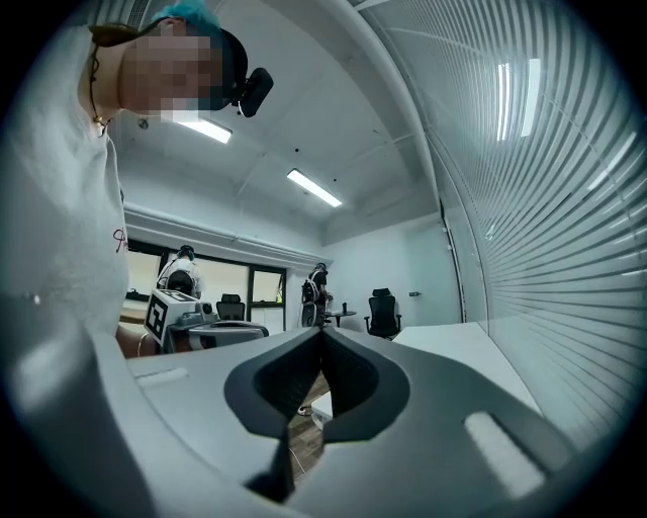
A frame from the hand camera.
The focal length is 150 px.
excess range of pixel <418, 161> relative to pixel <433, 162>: 1.2 m
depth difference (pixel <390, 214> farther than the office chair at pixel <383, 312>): 0.5 m
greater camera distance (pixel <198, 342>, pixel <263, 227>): Pixel <263, 227>
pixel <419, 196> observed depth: 2.9 m
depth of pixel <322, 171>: 2.9 m
